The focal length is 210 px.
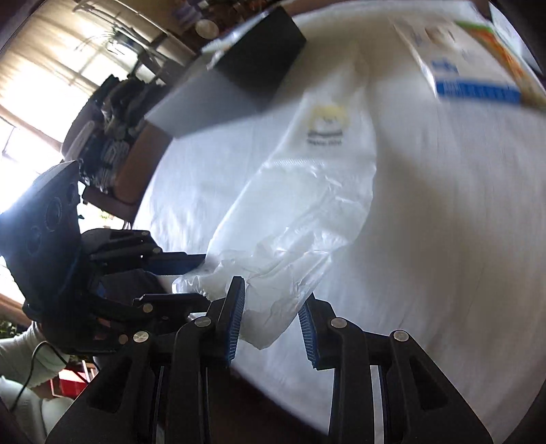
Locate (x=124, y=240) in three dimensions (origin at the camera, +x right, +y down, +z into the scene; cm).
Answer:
(-14.7, 1.4, 17.7)

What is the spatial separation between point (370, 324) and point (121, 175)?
1.093 meters

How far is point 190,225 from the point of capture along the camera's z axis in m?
0.322

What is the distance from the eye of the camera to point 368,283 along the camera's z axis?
15.0 cm

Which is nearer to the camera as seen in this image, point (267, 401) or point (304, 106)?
point (267, 401)

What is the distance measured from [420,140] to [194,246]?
31.9 cm

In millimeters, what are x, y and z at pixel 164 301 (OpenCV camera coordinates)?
(-81, 59, 142)

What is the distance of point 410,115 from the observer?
16.5cm

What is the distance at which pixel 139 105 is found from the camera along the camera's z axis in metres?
0.849

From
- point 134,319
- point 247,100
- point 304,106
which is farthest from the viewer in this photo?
point 247,100

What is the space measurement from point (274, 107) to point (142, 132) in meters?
0.909

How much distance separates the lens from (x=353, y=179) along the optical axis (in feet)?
0.574

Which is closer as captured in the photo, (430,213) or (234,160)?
(430,213)

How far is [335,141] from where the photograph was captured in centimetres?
20.2

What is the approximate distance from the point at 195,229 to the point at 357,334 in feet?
0.939

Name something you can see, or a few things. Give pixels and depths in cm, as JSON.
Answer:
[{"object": "bag", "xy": [307, 205], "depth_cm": 17.4}]

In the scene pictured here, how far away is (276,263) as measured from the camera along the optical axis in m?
0.145

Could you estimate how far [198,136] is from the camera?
1.430 feet
